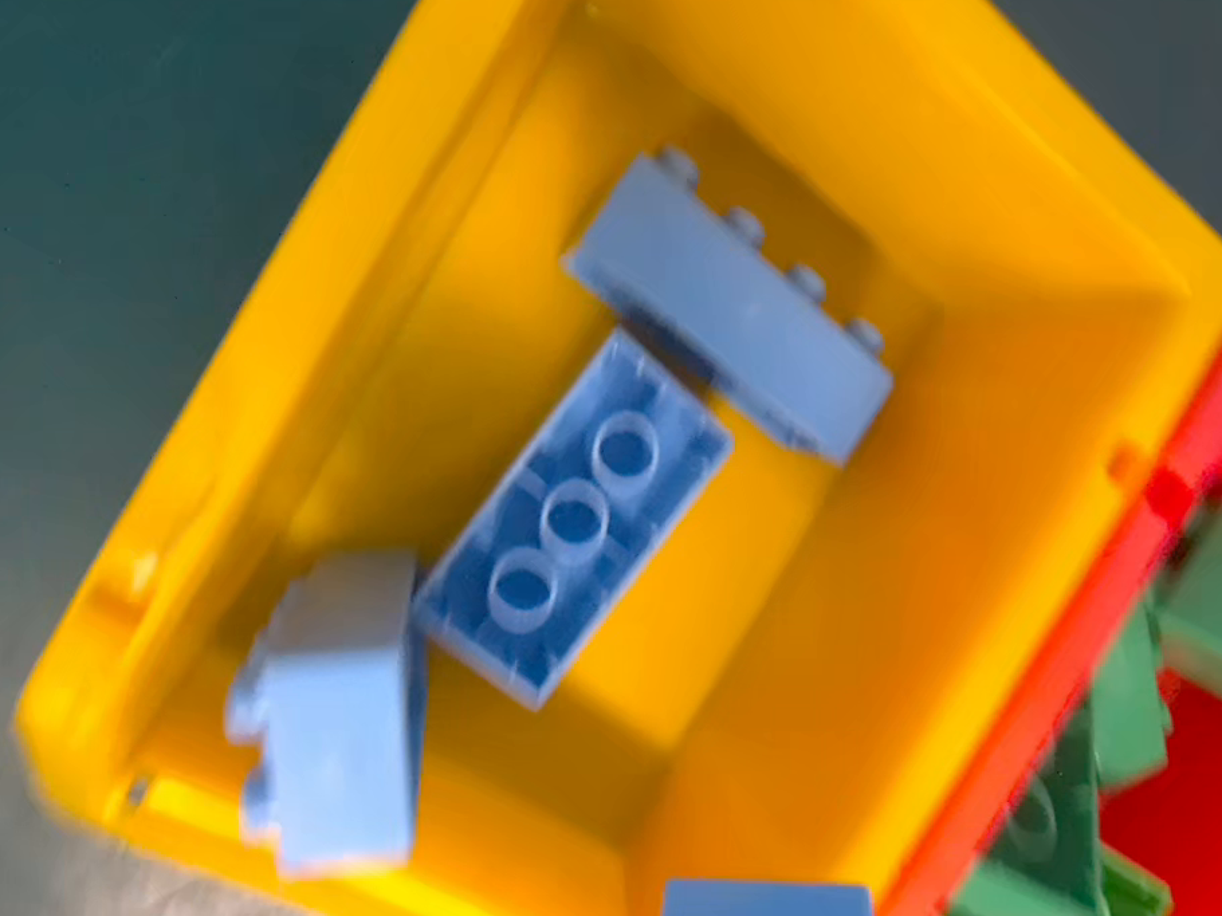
**If I flick the studs-up brick at (331, 683) sideways toward whichever left-or-right border of the image is closest, does it go right or left?
(A) right (B) left**
B

**After applying np.flipud to the image, which would appear lower, the studs-up brick at (331, 683) or the blue brick at (617, 466)?
(A) the studs-up brick (B) the blue brick**
B

**Sweeping sideways from the photo's centre, which direction gets you to the edge without ever passing the studs-up brick at (331, 683), right or left?
(A) left (B) right**
B

